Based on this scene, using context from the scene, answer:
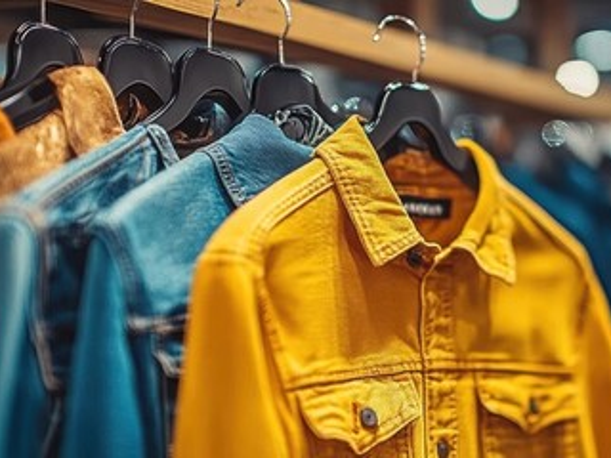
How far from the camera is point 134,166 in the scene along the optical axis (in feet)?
4.64

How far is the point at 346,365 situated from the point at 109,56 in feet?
1.39

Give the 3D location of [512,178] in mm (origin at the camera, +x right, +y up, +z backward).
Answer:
(348, 85, -2266)

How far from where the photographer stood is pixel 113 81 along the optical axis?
150 cm

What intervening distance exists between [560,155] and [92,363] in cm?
153

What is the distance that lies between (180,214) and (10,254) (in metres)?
0.23

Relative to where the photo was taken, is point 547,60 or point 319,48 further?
point 547,60

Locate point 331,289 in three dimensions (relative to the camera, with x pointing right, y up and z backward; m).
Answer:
(0.03, -0.07, -1.50)

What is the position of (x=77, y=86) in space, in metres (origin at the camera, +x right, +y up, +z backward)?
(-0.23, 0.14, -1.41)

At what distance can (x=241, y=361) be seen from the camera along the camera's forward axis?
1.34 m

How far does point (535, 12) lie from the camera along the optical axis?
12.0ft

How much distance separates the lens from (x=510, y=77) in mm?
2742

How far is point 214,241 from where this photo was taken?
4.43 ft

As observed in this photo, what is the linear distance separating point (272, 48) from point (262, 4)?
0.12m

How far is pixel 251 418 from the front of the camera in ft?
4.41

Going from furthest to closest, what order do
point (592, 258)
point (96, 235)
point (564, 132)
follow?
point (564, 132), point (592, 258), point (96, 235)

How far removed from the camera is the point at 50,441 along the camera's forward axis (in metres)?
1.28

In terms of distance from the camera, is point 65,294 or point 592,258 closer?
point 65,294

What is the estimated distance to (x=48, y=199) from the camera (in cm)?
127

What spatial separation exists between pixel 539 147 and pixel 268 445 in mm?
1382

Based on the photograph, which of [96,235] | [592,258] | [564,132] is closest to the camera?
[96,235]

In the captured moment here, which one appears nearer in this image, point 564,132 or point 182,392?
point 182,392

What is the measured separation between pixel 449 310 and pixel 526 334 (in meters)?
0.14
